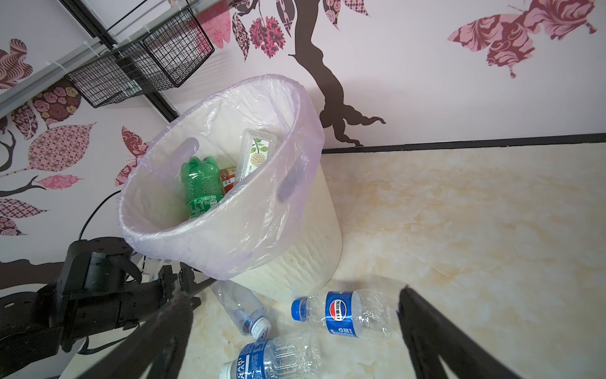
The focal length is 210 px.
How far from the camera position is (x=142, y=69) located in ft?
2.128

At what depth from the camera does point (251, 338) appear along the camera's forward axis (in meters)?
0.398

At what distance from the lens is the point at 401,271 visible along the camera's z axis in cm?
36.7

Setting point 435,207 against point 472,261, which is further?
point 435,207

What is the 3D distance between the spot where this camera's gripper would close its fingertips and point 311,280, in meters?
0.285

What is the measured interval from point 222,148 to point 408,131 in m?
0.447

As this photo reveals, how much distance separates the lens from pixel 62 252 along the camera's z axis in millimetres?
561

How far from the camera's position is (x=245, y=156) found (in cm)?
35.6

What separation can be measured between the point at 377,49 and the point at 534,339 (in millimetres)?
486

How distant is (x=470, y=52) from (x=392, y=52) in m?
0.133

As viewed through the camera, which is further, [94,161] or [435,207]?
[94,161]

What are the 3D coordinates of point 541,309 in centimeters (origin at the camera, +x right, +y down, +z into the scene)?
(32.4, 16.0, 27.9)

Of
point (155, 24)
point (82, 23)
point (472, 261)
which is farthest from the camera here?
point (82, 23)

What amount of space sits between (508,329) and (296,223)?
32.0cm

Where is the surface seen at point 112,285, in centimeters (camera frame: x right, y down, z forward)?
(-26.0, 14.1, 30.4)

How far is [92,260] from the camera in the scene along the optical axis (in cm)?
29.2

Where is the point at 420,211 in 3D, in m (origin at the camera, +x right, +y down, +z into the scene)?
(0.248, 0.058, 0.417)

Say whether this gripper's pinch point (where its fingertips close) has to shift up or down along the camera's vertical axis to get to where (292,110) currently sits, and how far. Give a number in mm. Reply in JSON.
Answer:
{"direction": "up", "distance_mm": 146}

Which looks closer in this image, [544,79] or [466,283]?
[466,283]

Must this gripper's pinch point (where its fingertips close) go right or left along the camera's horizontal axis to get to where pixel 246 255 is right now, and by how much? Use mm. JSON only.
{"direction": "left", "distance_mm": 46}

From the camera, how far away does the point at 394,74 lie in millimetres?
459

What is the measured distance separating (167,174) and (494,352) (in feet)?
1.701

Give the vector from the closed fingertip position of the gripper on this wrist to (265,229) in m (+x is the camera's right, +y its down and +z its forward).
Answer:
(-0.026, -0.006, 0.108)

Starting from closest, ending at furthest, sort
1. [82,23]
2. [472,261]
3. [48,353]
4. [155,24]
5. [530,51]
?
[48,353], [472,261], [530,51], [155,24], [82,23]

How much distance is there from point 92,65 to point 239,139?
20.28 inches

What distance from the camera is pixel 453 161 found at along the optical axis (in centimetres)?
45.4

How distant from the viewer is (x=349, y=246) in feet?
1.406
